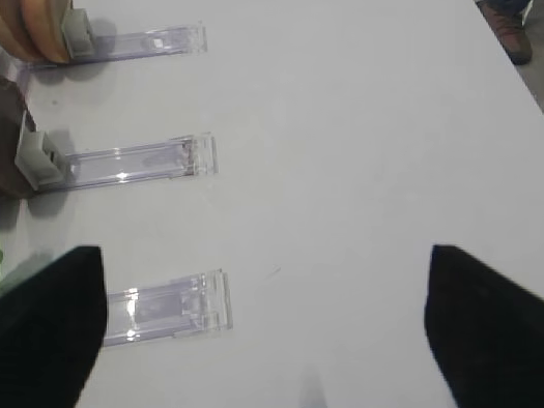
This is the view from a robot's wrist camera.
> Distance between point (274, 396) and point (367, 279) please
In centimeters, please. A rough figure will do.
I get 10 cm.
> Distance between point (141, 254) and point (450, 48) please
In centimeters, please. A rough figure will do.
I get 34 cm.
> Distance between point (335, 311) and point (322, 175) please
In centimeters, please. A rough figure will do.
I get 11 cm.
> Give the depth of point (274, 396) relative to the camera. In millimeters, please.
Approximately 307 mm.
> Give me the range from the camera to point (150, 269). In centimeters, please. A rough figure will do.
Point (150, 269) sits about 35 cm away.
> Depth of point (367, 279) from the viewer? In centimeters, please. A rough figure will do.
I'd estimate 35 cm.
